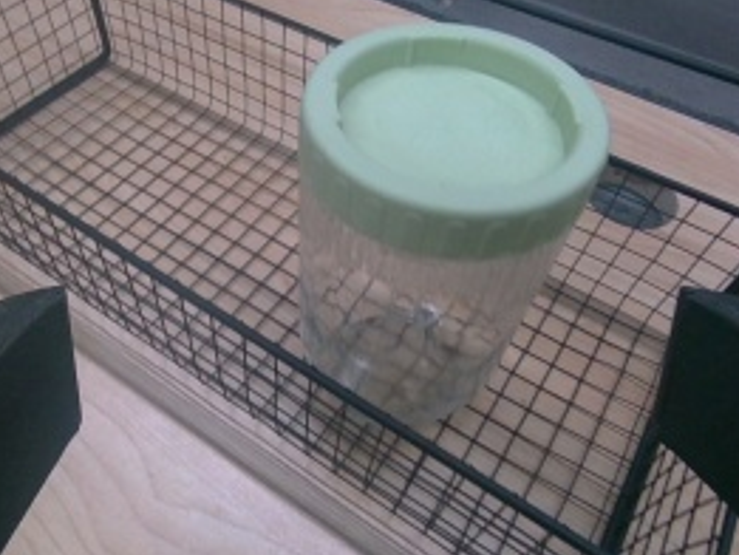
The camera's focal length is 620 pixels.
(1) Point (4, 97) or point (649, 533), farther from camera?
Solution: That would be point (4, 97).
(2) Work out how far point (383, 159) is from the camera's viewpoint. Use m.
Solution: About 0.160 m.
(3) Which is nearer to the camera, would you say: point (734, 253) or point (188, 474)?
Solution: Should be point (188, 474).
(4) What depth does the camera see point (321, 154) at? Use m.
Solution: I'd say 0.146 m.
